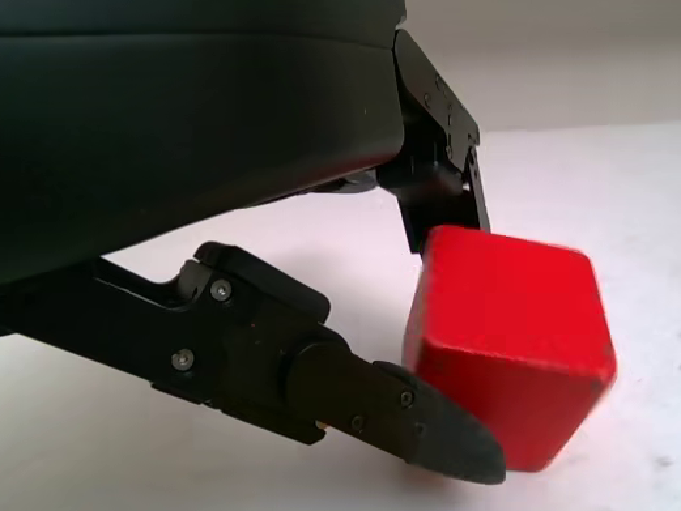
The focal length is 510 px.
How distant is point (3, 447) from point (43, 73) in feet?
0.571

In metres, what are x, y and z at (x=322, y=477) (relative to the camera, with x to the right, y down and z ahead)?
(-0.005, 0.068, 0.155)

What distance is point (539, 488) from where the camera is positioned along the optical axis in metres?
0.149

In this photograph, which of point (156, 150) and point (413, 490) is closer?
point (156, 150)

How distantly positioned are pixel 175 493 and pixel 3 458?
0.212 ft

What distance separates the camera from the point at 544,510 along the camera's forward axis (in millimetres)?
142

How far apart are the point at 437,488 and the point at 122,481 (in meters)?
0.097

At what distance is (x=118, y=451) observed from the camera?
17.0 cm

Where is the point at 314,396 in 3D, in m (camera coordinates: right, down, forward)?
(-0.005, 0.025, 0.090)

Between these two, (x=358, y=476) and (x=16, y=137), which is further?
(x=358, y=476)

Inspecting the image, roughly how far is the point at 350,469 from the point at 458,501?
0.034 meters

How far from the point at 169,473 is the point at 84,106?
0.142 meters

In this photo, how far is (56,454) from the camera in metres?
0.171

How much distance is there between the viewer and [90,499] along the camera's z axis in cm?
15.5

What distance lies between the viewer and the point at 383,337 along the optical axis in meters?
0.213

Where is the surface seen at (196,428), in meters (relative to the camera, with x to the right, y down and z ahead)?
(-0.050, 0.060, 0.178)

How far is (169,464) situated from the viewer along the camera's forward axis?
0.165 meters

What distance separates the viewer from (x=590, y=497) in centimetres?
14.5

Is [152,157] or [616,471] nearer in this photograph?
[152,157]

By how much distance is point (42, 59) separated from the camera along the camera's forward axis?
1.92 inches
